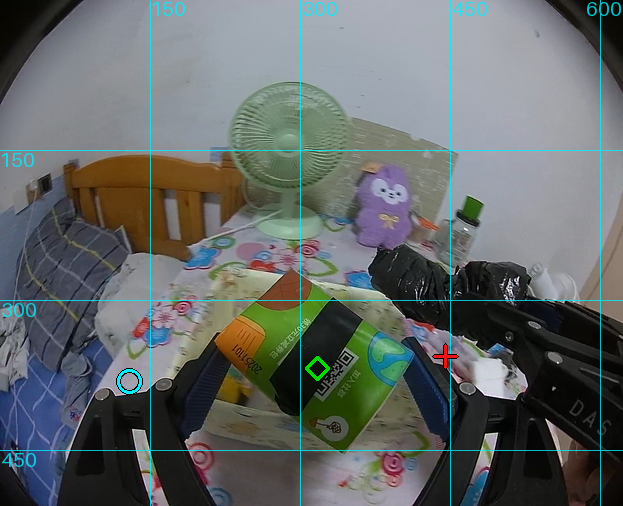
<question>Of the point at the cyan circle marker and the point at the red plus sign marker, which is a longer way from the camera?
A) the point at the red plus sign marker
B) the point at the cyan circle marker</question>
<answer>A)</answer>
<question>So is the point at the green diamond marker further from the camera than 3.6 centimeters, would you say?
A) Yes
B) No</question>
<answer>A)</answer>
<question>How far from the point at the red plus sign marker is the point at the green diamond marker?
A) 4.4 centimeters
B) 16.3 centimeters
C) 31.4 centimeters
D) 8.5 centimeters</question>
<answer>C)</answer>
